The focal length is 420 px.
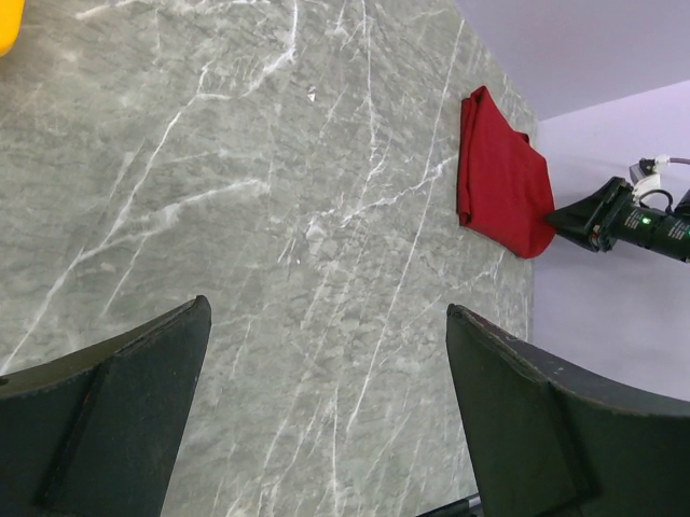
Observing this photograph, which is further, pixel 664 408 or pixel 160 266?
pixel 160 266

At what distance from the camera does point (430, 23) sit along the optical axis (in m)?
0.576

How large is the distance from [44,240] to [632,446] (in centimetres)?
28.2

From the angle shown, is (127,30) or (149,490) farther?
(127,30)

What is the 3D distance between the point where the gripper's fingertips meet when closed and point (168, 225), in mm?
190

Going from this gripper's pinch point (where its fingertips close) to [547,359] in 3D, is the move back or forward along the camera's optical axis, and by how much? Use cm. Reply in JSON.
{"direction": "back", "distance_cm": 5.4}

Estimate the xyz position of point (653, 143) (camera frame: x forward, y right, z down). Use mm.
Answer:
(749, 557, -211)

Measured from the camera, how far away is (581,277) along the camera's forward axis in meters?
0.781

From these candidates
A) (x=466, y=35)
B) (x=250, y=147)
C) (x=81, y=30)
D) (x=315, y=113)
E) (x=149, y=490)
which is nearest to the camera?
(x=149, y=490)

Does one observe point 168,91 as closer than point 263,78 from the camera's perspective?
Yes

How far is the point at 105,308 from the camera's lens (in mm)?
261

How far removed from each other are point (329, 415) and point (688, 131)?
779 millimetres

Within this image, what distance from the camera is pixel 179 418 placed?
4.90 inches

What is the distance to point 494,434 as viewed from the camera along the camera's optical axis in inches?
4.02

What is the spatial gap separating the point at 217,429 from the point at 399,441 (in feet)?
0.774

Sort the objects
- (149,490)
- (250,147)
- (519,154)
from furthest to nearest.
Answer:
(519,154) → (250,147) → (149,490)

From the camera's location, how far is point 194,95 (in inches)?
12.34

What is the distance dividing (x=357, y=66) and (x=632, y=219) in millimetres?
472

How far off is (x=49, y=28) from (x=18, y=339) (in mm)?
182

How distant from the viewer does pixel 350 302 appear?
0.425 metres

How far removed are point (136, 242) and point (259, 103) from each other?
0.159 metres

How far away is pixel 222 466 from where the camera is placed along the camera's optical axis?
12.33 inches

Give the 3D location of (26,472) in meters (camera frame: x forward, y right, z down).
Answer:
(0.066, -0.050, 0.033)

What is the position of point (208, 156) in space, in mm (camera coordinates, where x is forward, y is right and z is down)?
(319, -102, -79)

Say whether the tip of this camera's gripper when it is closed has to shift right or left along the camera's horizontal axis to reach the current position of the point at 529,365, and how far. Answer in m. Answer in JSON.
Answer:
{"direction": "right", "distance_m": 0.046}

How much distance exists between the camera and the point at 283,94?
37.6 centimetres

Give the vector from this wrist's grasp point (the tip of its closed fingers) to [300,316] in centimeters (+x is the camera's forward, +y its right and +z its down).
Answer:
(22.7, -3.3, 3.1)
